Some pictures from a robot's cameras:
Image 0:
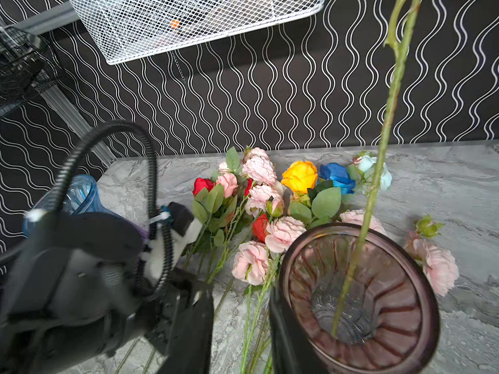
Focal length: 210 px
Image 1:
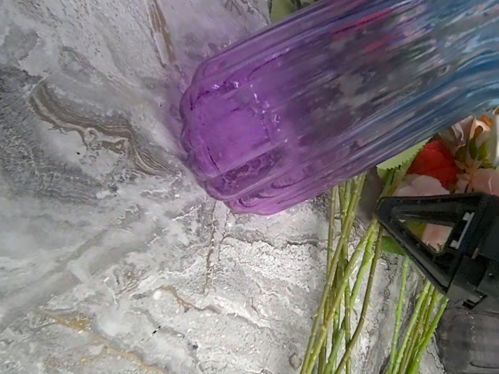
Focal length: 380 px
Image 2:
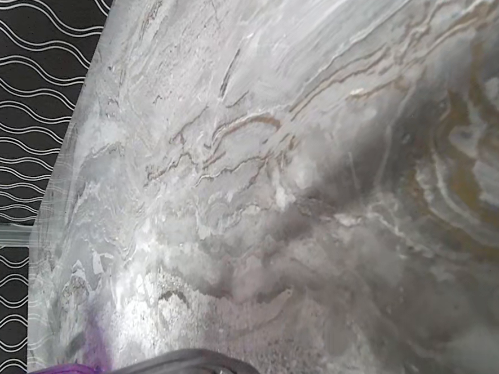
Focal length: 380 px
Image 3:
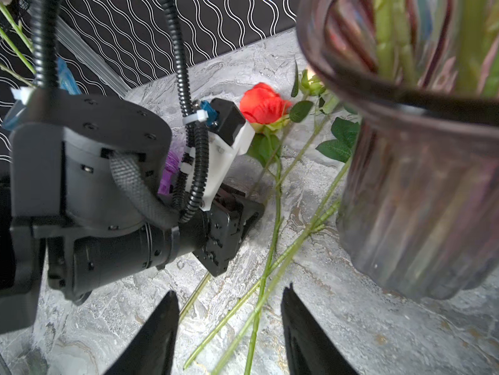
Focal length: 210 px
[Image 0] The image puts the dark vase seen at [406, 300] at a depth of 14.9 cm.
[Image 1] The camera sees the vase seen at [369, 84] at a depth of 16.2 cm.
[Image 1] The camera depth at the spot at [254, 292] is 27.3 cm.
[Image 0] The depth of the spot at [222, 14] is 29.5 cm.
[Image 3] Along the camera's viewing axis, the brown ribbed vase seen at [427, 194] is 8.2 cm out.
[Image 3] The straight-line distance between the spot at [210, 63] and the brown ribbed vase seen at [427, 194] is 55.0 cm.
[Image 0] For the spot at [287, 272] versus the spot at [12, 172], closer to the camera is the spot at [287, 272].
